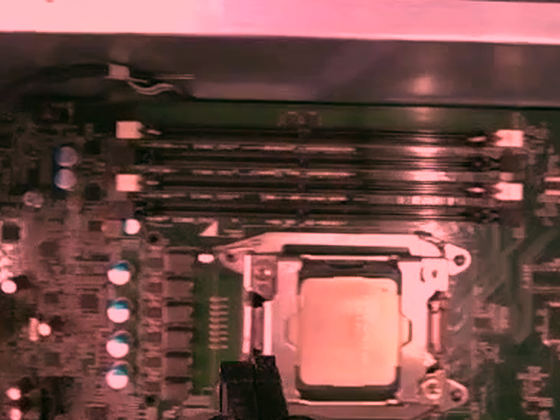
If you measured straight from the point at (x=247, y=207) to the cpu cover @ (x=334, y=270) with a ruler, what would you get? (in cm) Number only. 4.3
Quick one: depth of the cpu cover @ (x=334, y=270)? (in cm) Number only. 23.4
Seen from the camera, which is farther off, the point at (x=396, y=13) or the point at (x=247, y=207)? point at (x=247, y=207)
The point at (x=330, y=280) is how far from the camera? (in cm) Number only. 23.2
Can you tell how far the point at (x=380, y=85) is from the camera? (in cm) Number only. 19.6
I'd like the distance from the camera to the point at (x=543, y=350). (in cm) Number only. 25.4
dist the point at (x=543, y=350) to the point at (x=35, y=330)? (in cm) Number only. 21.0
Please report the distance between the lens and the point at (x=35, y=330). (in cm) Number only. 22.4
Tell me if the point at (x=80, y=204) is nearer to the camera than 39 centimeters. yes
